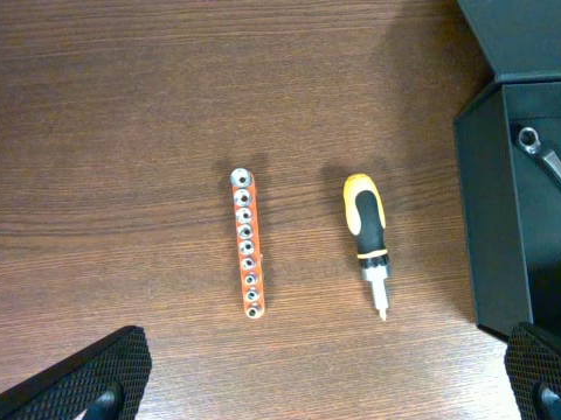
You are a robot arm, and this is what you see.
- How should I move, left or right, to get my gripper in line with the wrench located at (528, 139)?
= right
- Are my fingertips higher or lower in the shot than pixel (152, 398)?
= Higher.
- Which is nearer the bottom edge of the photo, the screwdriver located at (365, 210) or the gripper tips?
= The gripper tips.
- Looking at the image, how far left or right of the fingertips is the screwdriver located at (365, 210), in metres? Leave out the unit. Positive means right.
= 0.027
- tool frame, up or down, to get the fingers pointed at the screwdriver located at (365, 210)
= down
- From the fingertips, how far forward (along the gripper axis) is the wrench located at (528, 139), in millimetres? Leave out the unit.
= 256
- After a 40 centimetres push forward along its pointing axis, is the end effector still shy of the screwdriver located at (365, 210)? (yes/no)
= No.
